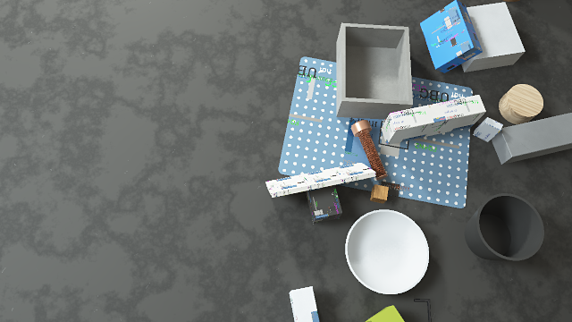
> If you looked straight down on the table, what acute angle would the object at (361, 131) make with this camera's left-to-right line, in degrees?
About 71°.
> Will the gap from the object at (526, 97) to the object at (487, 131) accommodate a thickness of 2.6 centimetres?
Yes.
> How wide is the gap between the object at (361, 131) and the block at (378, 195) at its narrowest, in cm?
About 1.1 centimetres.
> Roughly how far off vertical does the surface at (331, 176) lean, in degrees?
About 32°.
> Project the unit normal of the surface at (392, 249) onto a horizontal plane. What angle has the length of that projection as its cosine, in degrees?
About 90°.
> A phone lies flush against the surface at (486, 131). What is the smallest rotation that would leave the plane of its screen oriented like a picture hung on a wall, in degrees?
About 0°.
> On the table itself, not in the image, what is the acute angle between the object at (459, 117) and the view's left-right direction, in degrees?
About 14°.
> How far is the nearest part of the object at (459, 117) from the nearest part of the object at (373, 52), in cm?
About 0.6 centimetres.
